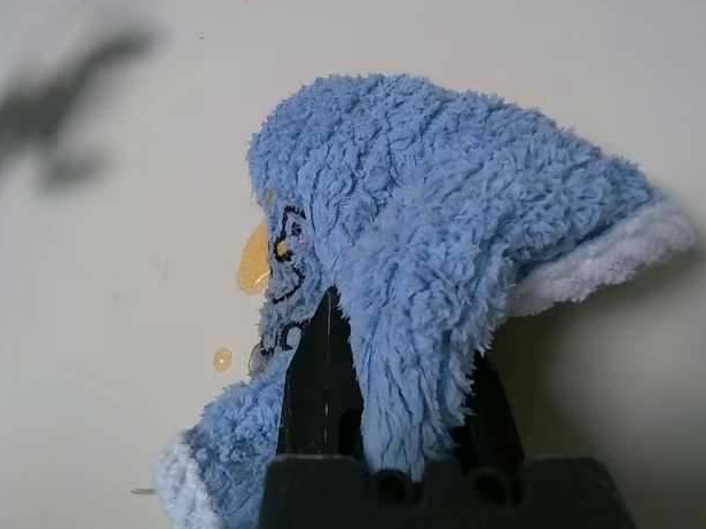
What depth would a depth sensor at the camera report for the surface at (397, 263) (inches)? 3.4 in
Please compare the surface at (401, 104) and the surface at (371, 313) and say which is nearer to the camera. the surface at (371, 313)
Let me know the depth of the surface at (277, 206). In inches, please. 4.8 in
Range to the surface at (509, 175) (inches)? 3.6 in
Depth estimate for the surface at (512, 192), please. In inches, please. 3.6 in
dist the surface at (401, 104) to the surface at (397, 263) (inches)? 1.9 in
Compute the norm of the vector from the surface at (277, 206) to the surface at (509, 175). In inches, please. 2.4 in
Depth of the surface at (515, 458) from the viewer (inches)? 2.9 in
